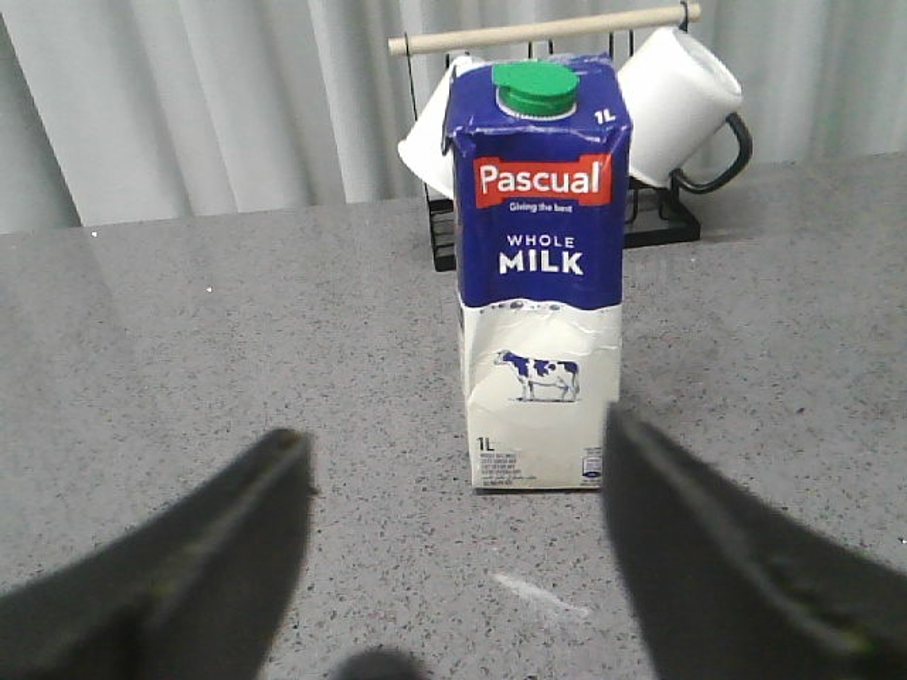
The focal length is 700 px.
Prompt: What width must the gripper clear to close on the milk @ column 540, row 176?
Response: 6.8 centimeters

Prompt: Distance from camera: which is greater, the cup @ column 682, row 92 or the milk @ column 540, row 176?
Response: The cup

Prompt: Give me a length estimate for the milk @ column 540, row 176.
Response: 20.2 centimeters

